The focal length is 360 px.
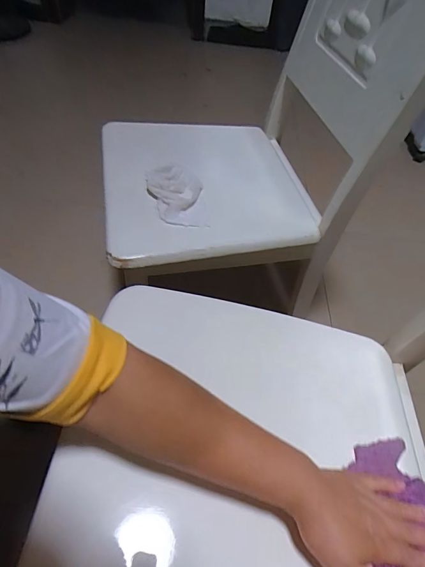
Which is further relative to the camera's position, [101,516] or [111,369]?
[101,516]

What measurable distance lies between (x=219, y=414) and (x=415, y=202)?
1.92 metres

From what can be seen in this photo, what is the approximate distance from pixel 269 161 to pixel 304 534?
64.7cm

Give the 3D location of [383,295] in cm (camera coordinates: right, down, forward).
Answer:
(58.2, 4.2, 120.7)

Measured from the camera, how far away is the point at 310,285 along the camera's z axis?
2.549 ft

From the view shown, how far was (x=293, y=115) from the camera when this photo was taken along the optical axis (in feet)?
2.64

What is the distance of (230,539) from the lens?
0.34 meters

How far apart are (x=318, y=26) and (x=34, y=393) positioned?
0.74 metres

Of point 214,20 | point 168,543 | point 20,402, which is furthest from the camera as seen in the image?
point 214,20

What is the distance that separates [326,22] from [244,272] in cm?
67.7

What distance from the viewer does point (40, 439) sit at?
816 millimetres

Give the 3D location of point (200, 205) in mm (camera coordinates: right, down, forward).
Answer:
(-23, -145, 666)

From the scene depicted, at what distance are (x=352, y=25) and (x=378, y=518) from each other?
685 mm

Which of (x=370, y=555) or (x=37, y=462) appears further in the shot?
(x=37, y=462)

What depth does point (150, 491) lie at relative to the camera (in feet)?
1.18

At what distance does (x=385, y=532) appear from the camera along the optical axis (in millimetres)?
337

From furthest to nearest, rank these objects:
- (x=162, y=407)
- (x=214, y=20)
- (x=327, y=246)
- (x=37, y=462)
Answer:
(x=214, y=20) > (x=37, y=462) > (x=327, y=246) > (x=162, y=407)

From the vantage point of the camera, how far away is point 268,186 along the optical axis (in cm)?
70.4

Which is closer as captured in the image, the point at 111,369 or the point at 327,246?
the point at 111,369

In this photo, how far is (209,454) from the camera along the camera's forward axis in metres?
0.31

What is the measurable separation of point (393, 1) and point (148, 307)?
549 mm

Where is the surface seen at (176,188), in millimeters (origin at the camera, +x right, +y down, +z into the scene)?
(-68, -180, 675)

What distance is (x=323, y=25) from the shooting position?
61.6 cm
